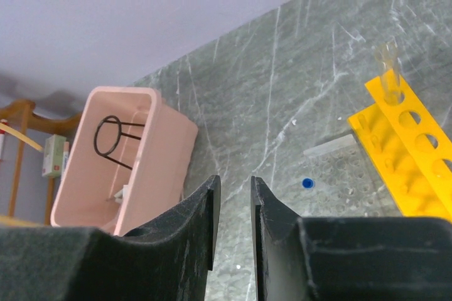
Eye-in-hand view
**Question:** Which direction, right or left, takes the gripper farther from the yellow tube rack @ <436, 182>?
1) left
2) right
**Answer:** 1

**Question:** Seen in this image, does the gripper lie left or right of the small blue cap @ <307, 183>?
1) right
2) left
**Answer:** 2

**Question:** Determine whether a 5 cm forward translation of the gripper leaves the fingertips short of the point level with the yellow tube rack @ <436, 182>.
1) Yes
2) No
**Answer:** 1

